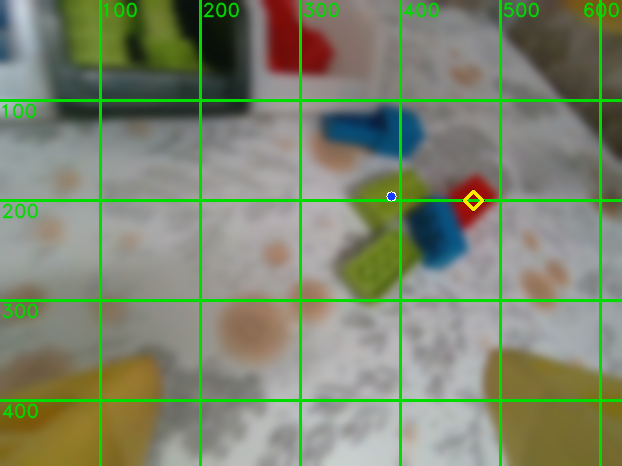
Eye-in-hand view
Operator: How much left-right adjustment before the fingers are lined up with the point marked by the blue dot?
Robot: Something like 5.7 cm right.
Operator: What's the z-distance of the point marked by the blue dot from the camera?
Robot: The point marked by the blue dot sits about 29.6 cm away.
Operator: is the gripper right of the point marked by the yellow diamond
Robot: no
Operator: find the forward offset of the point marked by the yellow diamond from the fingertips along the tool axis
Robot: About 24.0 cm.
